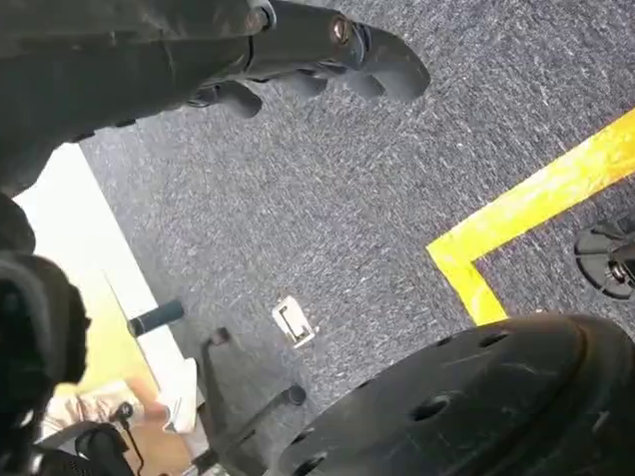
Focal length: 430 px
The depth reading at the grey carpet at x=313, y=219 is 0.94 meters.
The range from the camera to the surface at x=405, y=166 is 0.73 meters.
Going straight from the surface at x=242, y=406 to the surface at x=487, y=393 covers 1.50 meters.
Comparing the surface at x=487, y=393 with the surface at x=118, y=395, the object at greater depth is the surface at x=118, y=395.
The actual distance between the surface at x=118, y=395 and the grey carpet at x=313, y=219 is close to 1.15 meters.
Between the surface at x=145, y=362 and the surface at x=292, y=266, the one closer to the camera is the surface at x=292, y=266.
